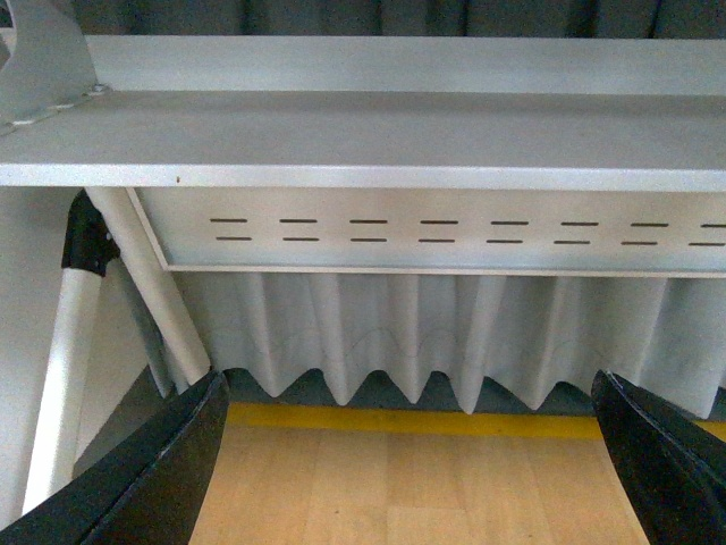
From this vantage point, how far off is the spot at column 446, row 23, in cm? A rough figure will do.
52 cm
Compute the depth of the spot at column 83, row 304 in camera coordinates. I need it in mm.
503 mm
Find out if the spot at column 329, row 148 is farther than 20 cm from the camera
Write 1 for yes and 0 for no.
1
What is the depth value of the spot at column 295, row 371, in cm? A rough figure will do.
79 cm
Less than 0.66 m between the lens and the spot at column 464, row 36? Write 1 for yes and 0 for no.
1
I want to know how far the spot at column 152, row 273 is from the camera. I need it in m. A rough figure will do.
0.59 m
